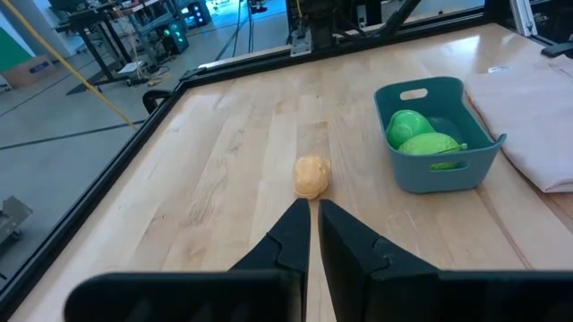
Could you work out the distance between the spot at (448, 220) and the orange-tan fruit at pixel (312, 175)? Reply in plain English.
13.7 centimetres
Along the viewing direction, how far away is the spot at (209, 259)? Reply in plain English.
About 30.0 centimetres from the camera.
Estimate depth: the spot at (214, 164). Reply in plain English.
About 44.1 centimetres.
Which of the spot at (356, 130) and the orange-tan fruit at pixel (312, 175) is the camera farther from? Reply in plain English.
I'd go with the spot at (356, 130).
In this picture, how far from the camera is the spot at (414, 94)? Reply in plain English.
Estimated at 40.8 centimetres.
